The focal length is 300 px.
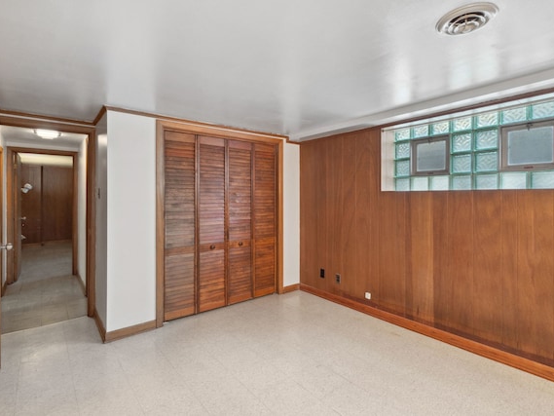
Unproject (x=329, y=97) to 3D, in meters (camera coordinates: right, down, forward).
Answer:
(0.47, -0.98, 2.67)

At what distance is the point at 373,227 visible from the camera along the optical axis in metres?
3.58

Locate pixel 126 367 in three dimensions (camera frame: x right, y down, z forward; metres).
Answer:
(-1.23, 1.31, 2.51)

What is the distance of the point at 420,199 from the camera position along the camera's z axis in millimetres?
3128

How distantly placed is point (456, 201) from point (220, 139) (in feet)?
8.88

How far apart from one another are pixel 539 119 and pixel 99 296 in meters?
4.44

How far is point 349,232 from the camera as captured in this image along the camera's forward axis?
3.86 meters

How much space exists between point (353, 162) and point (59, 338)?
369 cm

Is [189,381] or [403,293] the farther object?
[403,293]

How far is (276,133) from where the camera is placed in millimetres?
4260

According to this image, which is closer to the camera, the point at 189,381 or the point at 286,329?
the point at 189,381

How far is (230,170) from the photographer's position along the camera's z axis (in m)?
3.88

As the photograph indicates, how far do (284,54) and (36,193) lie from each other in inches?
382

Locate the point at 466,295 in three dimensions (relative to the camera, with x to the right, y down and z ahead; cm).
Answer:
(178, 82, 278)

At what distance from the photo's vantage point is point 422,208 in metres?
3.12

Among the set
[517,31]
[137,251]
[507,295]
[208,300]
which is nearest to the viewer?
[517,31]

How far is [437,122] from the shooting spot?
3.03 m

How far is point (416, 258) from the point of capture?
10.4ft

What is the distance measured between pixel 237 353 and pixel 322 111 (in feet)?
8.11

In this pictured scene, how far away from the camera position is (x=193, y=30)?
1592 millimetres

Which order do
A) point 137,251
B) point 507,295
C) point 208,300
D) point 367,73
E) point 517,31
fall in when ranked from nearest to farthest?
point 517,31
point 367,73
point 507,295
point 137,251
point 208,300

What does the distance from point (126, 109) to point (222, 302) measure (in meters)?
2.44

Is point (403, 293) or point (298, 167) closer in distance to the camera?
point (403, 293)
